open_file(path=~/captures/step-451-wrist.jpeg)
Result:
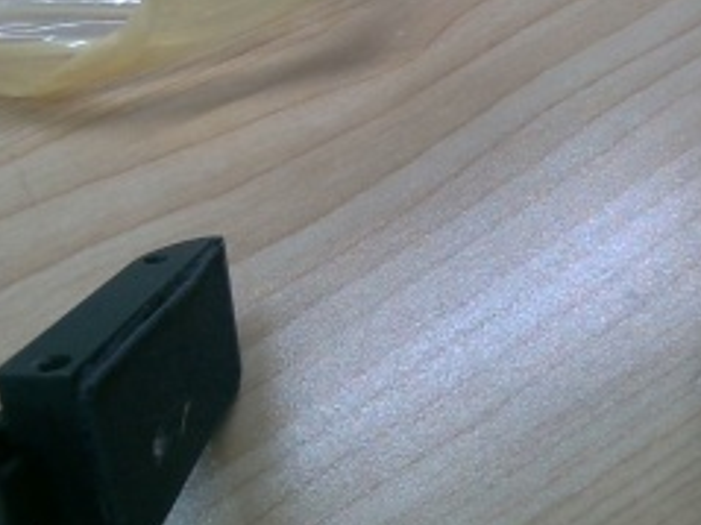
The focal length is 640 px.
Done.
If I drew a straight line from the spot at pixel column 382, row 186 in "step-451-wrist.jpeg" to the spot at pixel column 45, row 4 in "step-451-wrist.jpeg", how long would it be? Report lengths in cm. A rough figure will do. 8 cm
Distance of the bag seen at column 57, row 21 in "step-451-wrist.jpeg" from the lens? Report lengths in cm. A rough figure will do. 14 cm
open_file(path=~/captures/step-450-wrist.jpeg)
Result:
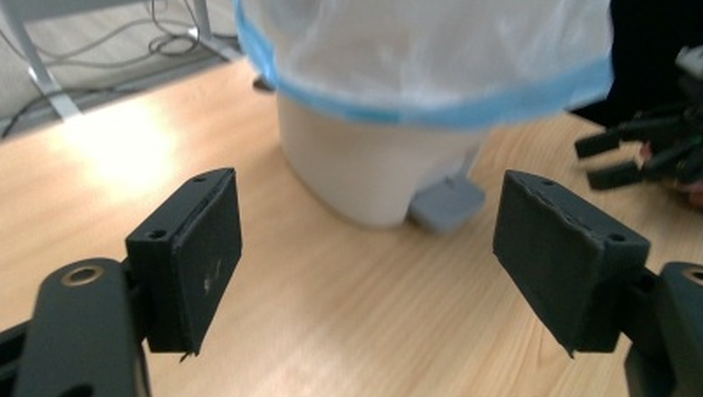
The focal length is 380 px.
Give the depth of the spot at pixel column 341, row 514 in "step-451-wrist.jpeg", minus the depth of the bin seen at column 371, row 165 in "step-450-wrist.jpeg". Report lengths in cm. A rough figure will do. -19 cm
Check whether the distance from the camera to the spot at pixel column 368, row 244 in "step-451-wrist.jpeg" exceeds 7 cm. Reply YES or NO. YES
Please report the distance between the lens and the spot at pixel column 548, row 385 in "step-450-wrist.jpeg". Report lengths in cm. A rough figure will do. 25 cm
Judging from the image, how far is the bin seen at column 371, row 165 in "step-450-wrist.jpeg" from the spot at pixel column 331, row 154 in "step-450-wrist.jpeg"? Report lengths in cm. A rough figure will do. 4 cm
